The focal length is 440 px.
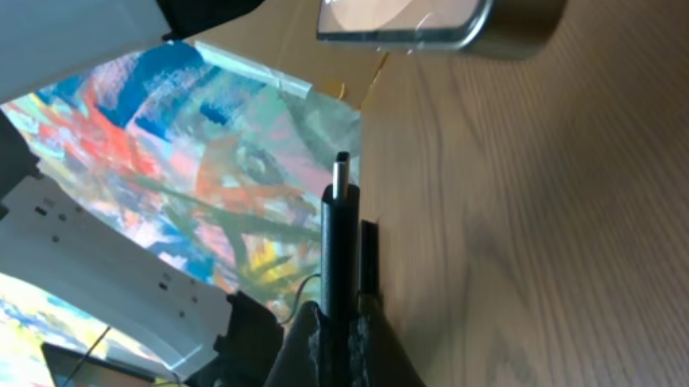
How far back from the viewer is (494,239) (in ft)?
1.081

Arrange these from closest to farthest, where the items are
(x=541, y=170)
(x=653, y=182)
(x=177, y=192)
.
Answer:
(x=653, y=182), (x=541, y=170), (x=177, y=192)

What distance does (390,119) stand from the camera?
0.659 meters

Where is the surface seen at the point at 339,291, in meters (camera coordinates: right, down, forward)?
(-0.001, 0.020, 0.089)

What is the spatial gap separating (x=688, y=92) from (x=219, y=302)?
345mm

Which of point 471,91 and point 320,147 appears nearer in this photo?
point 471,91

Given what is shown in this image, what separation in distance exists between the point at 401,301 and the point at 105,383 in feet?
4.913

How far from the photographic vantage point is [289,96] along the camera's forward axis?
34.27 inches

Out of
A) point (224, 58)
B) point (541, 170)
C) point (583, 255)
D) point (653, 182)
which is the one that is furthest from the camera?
point (224, 58)

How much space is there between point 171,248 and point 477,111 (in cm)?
106.4

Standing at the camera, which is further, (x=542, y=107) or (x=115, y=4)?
(x=542, y=107)

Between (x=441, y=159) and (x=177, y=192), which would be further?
(x=177, y=192)

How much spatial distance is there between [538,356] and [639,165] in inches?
4.66

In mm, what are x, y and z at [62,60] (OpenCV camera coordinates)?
(-147, -69, 217)

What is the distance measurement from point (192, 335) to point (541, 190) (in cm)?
27.9

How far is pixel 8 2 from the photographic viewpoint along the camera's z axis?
19.9 centimetres

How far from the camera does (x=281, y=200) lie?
107.7 centimetres

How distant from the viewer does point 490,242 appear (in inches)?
13.14

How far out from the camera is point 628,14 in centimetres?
27.2

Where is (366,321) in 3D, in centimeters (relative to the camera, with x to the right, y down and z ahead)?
(0.4, 2.3, 8.1)

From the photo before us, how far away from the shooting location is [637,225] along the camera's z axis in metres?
0.224

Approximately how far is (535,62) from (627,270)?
192 millimetres

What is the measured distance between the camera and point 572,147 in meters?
0.282
